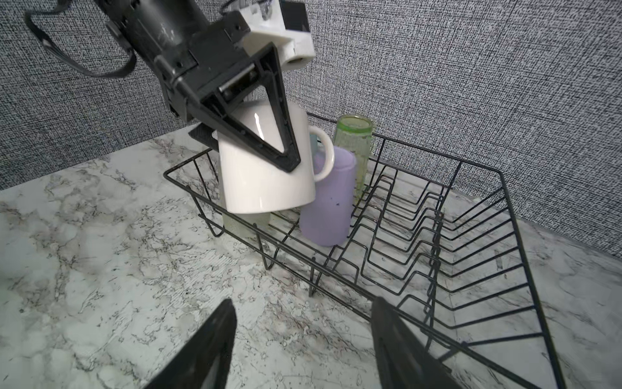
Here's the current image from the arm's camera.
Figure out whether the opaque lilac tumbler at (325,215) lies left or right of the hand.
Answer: right
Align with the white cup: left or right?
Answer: left
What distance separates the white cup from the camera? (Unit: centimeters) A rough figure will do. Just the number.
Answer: 17
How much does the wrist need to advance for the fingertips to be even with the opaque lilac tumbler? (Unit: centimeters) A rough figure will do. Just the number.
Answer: 20
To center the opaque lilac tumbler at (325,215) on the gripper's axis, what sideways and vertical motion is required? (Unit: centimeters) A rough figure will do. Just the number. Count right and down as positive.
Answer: [4, 9]
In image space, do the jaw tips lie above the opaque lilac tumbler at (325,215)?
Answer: no
